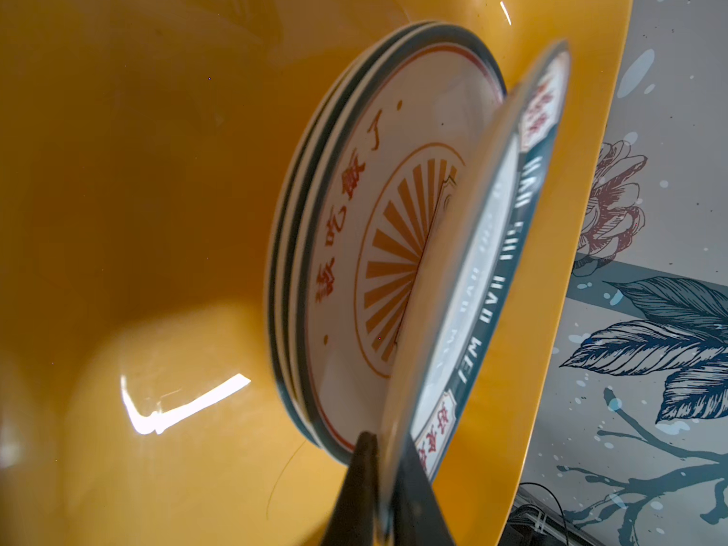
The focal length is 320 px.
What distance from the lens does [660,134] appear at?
0.465 m

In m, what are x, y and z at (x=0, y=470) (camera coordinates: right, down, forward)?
(-0.081, 0.041, 0.079)

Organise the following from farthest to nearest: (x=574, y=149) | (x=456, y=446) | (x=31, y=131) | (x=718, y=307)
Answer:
(x=718, y=307)
(x=456, y=446)
(x=574, y=149)
(x=31, y=131)

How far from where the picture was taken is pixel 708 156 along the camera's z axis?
1.417ft

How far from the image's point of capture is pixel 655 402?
21.31 inches

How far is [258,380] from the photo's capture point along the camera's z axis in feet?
0.412

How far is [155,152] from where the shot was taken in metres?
0.084

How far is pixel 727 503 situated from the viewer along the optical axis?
50.1 centimetres

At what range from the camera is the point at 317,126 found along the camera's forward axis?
89 mm

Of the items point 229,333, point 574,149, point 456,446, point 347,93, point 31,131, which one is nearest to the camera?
point 31,131

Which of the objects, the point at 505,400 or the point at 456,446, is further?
the point at 456,446

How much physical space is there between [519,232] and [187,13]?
16.2 centimetres

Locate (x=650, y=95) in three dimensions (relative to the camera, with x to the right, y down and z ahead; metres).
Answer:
(0.444, -0.257, 0.463)

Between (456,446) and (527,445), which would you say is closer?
(527,445)

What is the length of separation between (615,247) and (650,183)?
4.22 inches

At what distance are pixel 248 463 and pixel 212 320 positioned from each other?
0.205 ft

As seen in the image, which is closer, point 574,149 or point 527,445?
point 574,149

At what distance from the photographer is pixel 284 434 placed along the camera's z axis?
0.474ft

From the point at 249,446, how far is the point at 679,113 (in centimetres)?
66.8

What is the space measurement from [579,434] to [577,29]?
736 millimetres

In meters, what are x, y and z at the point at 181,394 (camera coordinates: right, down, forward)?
(-0.057, 0.036, 0.106)

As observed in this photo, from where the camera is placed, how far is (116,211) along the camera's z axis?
0.081 metres

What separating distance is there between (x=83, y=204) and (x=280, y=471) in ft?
0.409
